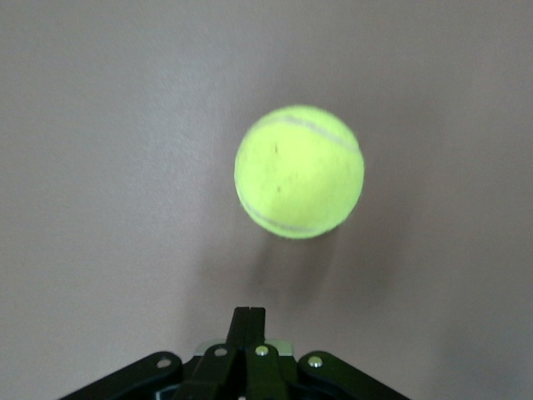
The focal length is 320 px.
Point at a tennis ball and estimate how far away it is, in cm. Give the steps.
Pixel: (301, 162)
Endpoints: (269, 231), (328, 112)
Size in the image = sqrt((328 - 269)^2 + (231 - 112)^2) = 133 px
Real size ≈ 6.0 cm
Depth = focal length * real size / size in the image = 320 * 6.0 / 133 = 14.4 cm
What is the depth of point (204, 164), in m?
0.197
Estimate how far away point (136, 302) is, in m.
0.204
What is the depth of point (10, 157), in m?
0.192
